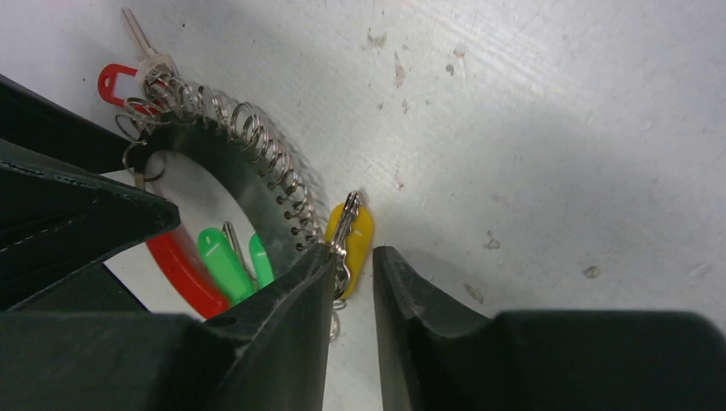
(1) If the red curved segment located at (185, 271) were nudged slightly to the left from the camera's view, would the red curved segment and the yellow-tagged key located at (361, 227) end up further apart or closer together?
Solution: Further apart
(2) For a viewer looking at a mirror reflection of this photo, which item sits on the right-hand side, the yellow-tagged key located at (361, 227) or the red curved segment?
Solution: The red curved segment
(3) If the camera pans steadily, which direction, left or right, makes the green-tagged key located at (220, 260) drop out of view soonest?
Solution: Right
